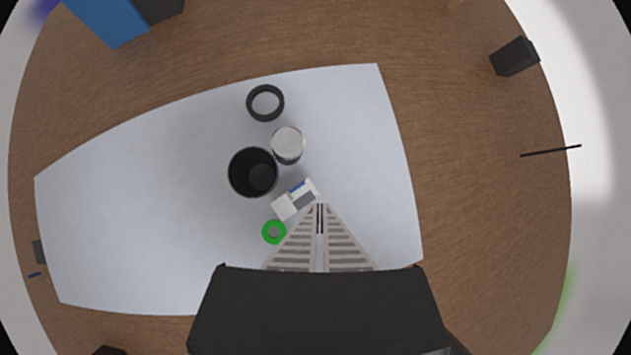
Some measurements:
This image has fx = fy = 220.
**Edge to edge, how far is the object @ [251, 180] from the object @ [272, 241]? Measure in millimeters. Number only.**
72

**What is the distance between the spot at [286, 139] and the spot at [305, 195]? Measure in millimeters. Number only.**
124

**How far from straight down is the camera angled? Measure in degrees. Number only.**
8

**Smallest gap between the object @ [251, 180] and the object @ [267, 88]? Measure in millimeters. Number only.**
105

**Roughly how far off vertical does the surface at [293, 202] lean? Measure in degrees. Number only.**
90

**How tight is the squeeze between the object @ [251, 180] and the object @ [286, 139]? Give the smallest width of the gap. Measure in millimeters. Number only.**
8

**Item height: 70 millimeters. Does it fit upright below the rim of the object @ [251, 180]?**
yep

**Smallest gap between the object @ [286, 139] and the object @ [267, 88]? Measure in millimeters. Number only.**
57

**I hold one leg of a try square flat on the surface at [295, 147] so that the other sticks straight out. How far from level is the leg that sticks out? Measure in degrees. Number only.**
89

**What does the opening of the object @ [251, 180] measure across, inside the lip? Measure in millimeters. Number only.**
94

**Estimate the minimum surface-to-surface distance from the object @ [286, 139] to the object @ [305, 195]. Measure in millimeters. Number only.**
48

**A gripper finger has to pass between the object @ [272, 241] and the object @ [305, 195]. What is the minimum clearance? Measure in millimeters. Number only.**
19

